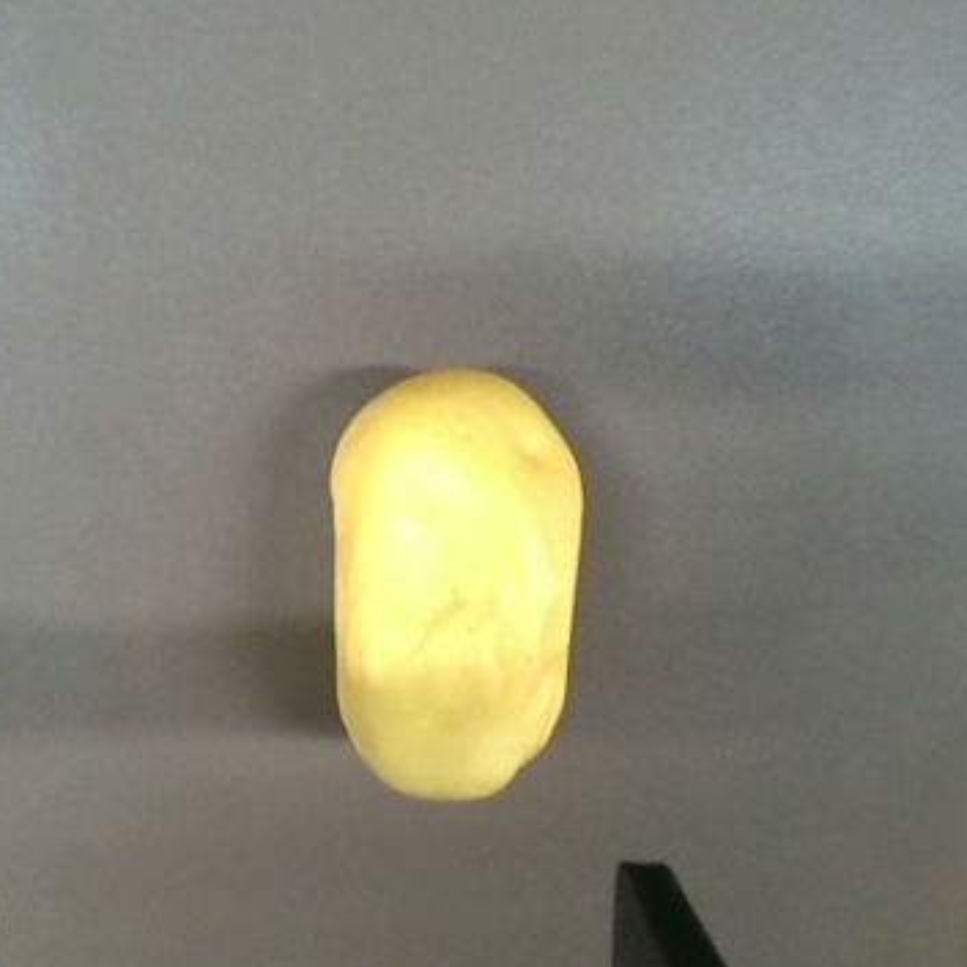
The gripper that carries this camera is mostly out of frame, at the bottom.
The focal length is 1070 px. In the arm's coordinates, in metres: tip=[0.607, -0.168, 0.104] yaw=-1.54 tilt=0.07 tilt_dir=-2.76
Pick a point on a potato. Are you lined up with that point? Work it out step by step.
Potato: at (456, 582)
Going straight down, the gripper lands at: (318, 713)
Gap right in the image ~ 0.029 m
Gap up in the image ~ 0.045 m
Image right, in the arm's axes = (cos(yaw), sin(yaw)) = (cos(-1.54), sin(-1.54)) = (0.031, -1.000)
Image up, in the arm's axes = (-sin(yaw), cos(yaw)) = (1.000, 0.031)
Move = gap right * image right + gap up * image up = 0.029 * (0.031, -1.000) + 0.045 * (1.000, 0.031) = (0.046, -0.028) m
Target = tip + move = (0.607, -0.168) + (0.046, -0.028) = (0.653, -0.196) m
Distance to move = sqrt(0.046**2 + (-0.028)**2) = 0.054 m
Lined up (within 0.02 m)? 0.054 >= 0.02, so no
